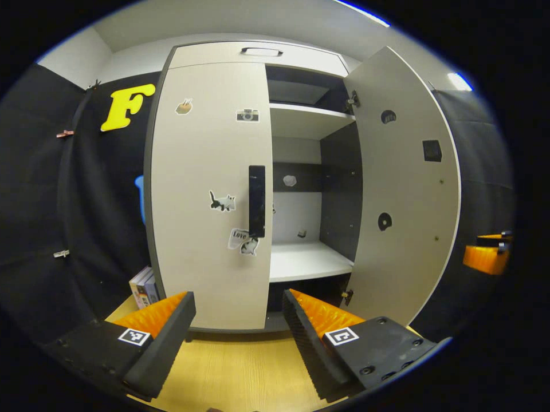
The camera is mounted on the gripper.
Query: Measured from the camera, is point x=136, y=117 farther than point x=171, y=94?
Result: Yep.
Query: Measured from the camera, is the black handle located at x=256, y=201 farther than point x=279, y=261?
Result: Nope.
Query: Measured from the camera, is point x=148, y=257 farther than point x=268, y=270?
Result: Yep.
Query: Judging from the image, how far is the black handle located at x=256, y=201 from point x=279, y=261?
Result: Approx. 26.1 centimeters.
